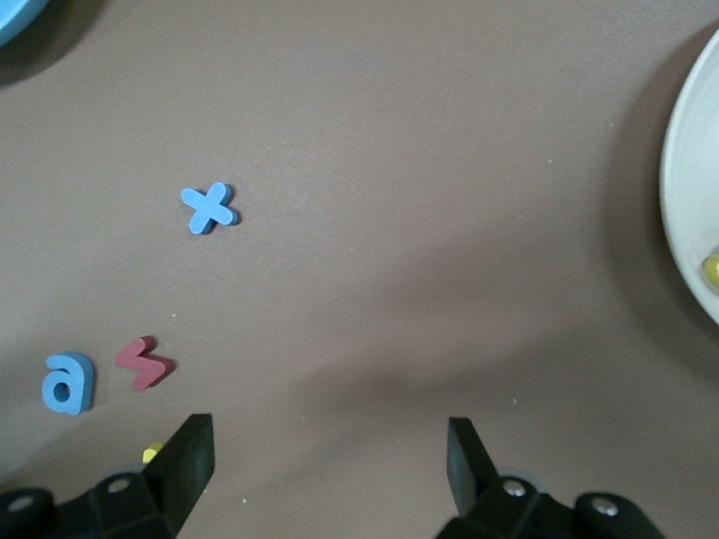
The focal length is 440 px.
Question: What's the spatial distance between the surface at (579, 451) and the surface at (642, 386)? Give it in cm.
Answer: 4.7 centimeters

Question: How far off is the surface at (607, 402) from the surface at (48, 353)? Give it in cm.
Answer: 31.0 centimeters

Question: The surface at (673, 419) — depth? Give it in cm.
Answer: 22.1 centimeters

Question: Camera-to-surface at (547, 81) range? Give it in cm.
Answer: 21.3 centimeters

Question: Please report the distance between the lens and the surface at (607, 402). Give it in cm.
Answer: 22.4 centimeters

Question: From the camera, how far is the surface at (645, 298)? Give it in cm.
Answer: 21.7 centimeters

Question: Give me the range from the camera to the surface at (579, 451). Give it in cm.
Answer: 22.7 centimeters

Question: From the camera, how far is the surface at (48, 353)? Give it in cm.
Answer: 24.9 centimeters

